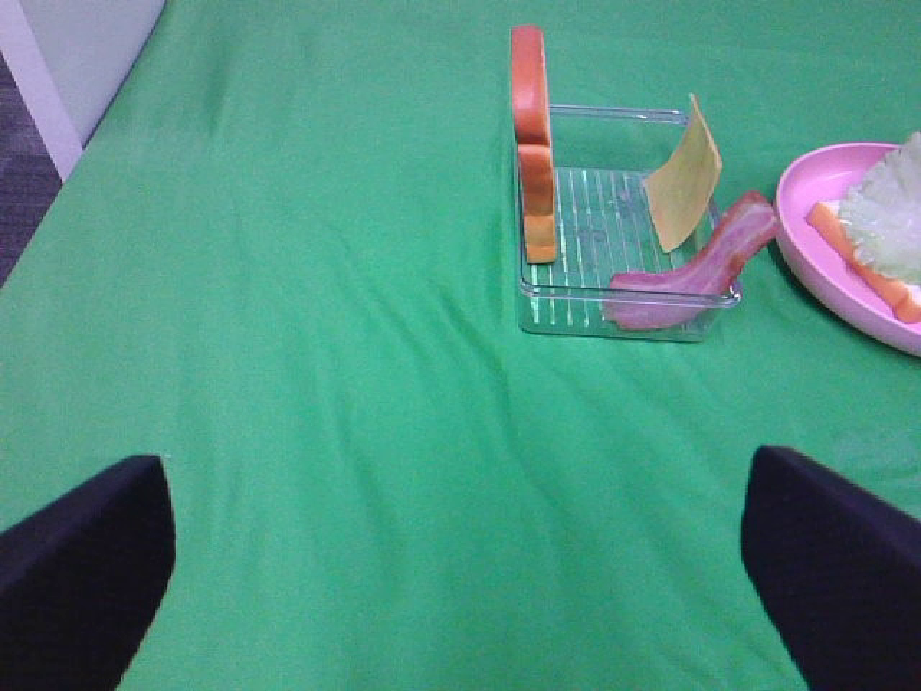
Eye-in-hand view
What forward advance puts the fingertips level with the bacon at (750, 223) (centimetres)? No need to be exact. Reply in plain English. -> Approximately 32 centimetres.
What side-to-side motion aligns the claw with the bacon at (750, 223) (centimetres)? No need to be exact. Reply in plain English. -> Something like 18 centimetres to the right.
